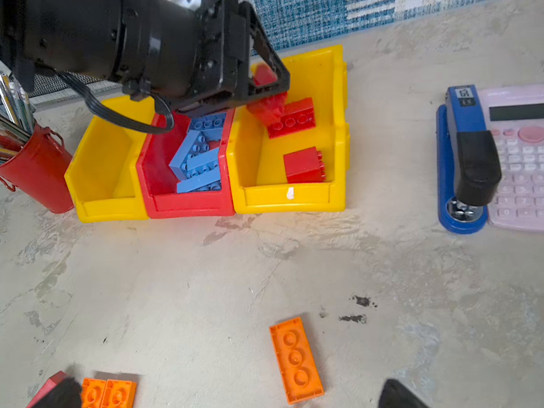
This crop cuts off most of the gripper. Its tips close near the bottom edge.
> Along the viewing direction, how far away is the plain yellow bin at pixel column 263, row 193? Round it. Answer in a sentence.
It's roughly 33cm from the lens.
> Which way to the plain yellow bin at pixel column 263, row 193 from the tool tip, left or right? Tell me briefly.
Right.
> Advance the TCP 61cm along its approach direction: would it remain short of the red container at pixel column 167, row 204?
Nope.
> From the fingertips, how far forward (along the gripper axis) is the pink calculator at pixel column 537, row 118? Round it. Tell me briefly.
Around 24cm forward.
> How far to the left or right of where the gripper is pointing is the red container at pixel column 167, row 204? Round it. Tell me briefly.
Just about 7cm left.
> How much lateral travel brings the tool tip in line with the pink calculator? Round it. Tell me briefly.
Approximately 30cm right.
